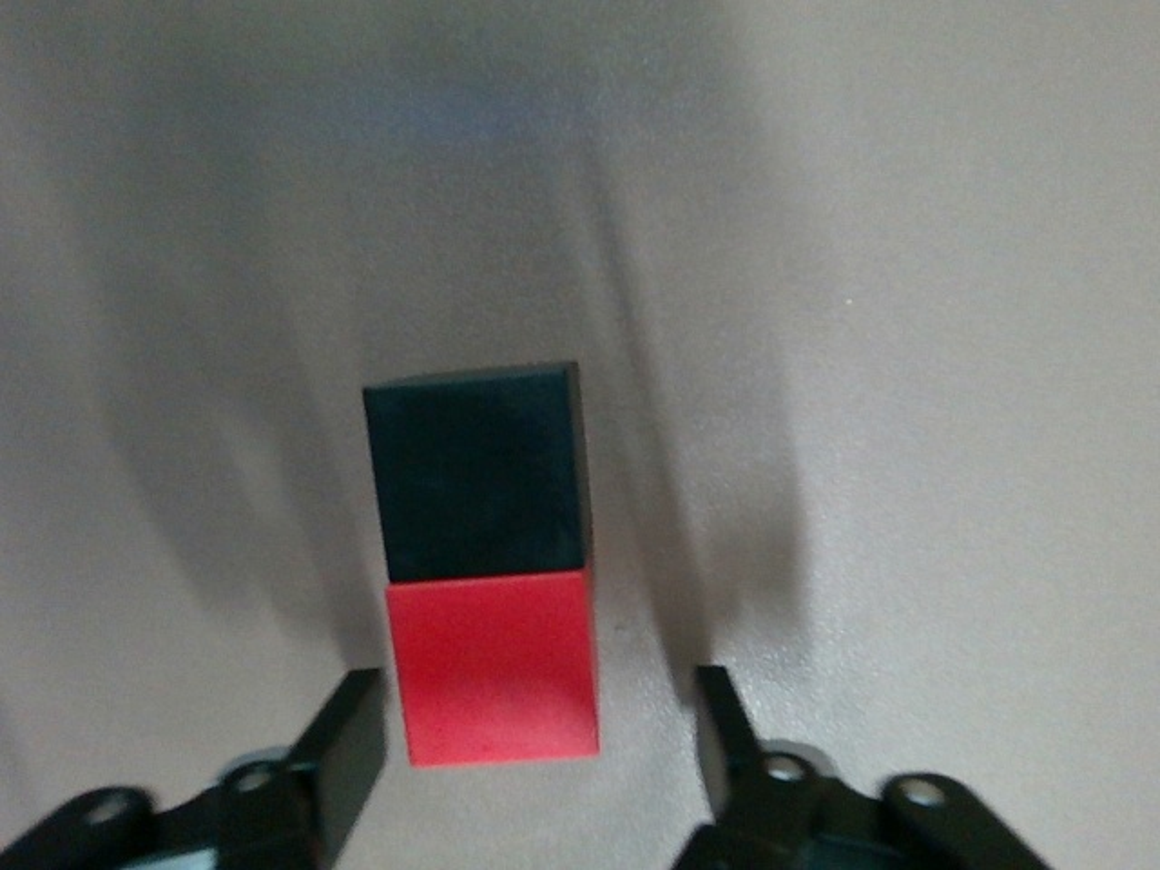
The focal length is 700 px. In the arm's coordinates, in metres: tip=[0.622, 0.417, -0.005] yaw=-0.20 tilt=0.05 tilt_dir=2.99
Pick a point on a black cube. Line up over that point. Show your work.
Black cube: pixel (475, 468)
Spot straight below the gripper: (538, 693)
Error right in the picture ≈ -0.005 m
Error up in the picture ≈ 0.059 m
Picture right, in the arm's axes = (cos(yaw), sin(yaw)) = (cos(-0.20), sin(-0.20)) = (0.980, -0.199)
Picture up, in the arm's axes = (-sin(yaw), cos(yaw)) = (0.199, 0.980)
Move = error right × picture right + error up × picture up = -0.005 × (0.980, -0.199) + 0.059 × (0.199, 0.980) = (0.007, 0.059) m
New position = tip + move = (0.622, 0.417) + (0.007, 0.059) = (0.629, 0.476) m
Distance to move = √(0.007² + 0.059²) = 0.059 m
Lined up already (within 0.02 m)? 0.059 ≥ 0.02, so no
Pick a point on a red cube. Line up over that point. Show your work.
Red cube: pixel (493, 666)
Spot straight below the gripper: (538, 693)
Error right in the picture ≈ -0.003 m
Error up in the picture ≈ 0.025 m
Picture right, in the arm's axes = (cos(yaw), sin(yaw)) = (cos(-0.20), sin(-0.20)) = (0.980, -0.199)
Picture up, in the arm's axes = (-sin(yaw), cos(yaw)) = (0.199, 0.980)
Move = error right × picture right + error up × picture up = -0.003 × (0.980, -0.199) + 0.025 × (0.199, 0.980) = (0.002, 0.025) m
New position = tip + move = (0.622, 0.417) + (0.002, 0.025) = (0.624, 0.442) m
Distance to move = √(0.002² + 0.025²) = 0.025 m
Lined up already (within 0.02 m)? 0.025 ≥ 0.02, so no
